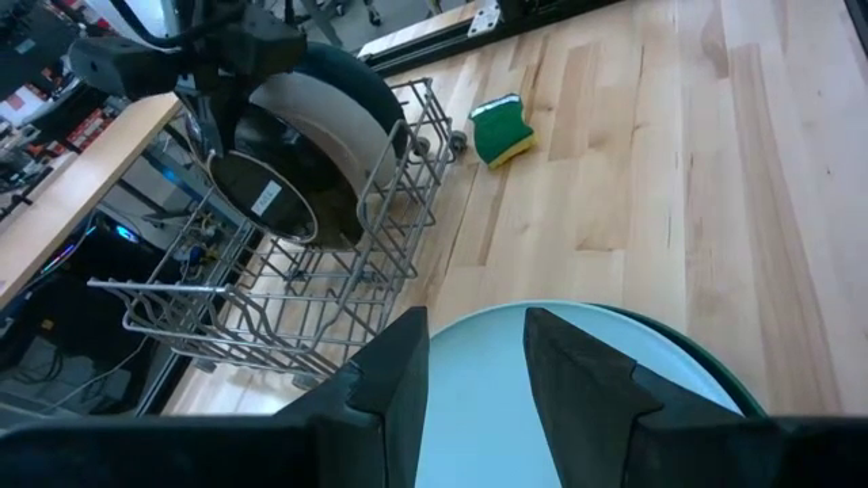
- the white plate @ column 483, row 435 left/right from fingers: Right: 22 millimetres.
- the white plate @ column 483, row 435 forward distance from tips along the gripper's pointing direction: 155 millimetres.
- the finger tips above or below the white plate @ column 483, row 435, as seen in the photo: Above.
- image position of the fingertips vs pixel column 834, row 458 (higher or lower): Higher.
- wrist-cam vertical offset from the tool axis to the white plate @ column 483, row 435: Down: 180 millimetres.
